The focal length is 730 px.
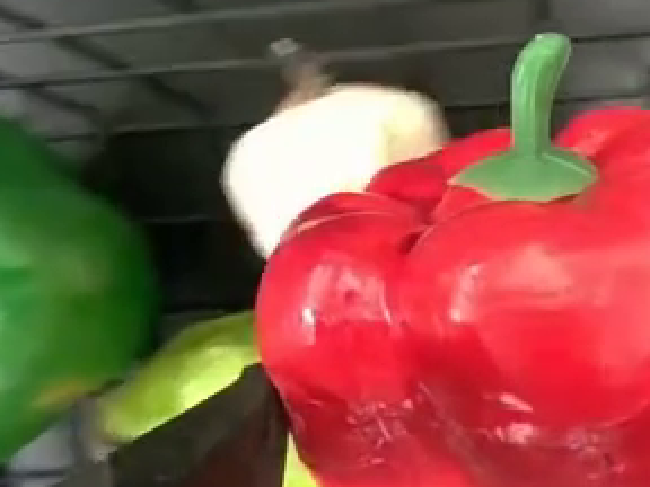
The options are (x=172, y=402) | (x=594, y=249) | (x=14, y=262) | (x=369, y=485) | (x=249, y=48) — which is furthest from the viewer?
(x=249, y=48)

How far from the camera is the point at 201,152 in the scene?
20.0cm

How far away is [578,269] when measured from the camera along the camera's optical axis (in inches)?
2.86

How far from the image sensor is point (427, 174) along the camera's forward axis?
10.2 cm

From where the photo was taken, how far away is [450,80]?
6.94 inches

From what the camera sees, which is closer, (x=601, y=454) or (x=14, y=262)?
(x=601, y=454)

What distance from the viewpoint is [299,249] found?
9.0 cm

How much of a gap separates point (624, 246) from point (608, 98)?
0.346ft

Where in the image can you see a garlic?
(323, 143)

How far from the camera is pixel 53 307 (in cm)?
15.0

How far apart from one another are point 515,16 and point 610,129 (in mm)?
84

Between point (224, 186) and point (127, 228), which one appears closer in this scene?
point (127, 228)

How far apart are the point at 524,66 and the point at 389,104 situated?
0.060 metres

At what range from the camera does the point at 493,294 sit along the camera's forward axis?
0.074 metres

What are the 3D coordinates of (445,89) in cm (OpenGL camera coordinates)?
(3.0, 3.8, -17.7)

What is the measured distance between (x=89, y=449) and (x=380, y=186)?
163 millimetres

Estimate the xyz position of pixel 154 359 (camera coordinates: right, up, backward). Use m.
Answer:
(-0.039, -0.027, -0.175)

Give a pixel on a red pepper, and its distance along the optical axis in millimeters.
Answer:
[517,355], 74 millimeters

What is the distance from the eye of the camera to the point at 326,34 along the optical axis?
183mm
